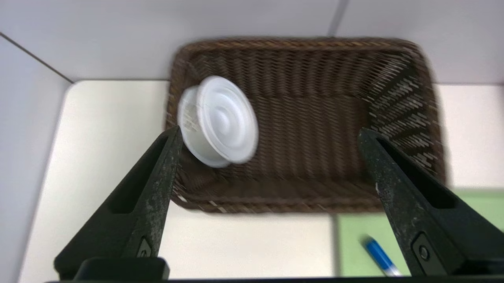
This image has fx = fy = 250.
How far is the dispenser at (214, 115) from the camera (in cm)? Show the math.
Physical span ≈ 10.1 cm
Opposite edges: (203, 80), (231, 163)
Span in pixels = √((231 − 203)² + (163 − 80)²) = 88 px
Distance from the camera = focal length × physical span / span in pixels = 250 × 10.1 / 88 = 28.7 cm
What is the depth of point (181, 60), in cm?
30.1
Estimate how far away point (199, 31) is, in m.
0.31
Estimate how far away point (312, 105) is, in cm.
38.9
